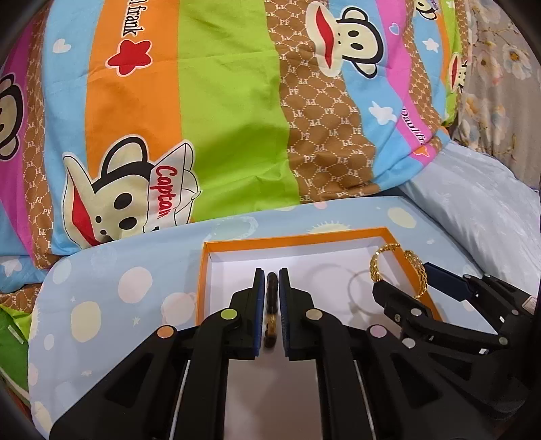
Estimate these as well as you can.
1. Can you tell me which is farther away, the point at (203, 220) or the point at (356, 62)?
The point at (356, 62)
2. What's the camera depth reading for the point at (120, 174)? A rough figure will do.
About 20 centimeters
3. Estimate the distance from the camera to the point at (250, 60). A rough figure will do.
About 23 centimeters
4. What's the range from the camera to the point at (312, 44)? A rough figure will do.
About 25 centimeters
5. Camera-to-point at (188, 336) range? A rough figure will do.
About 6 centimeters
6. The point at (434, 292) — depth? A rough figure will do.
About 18 centimeters
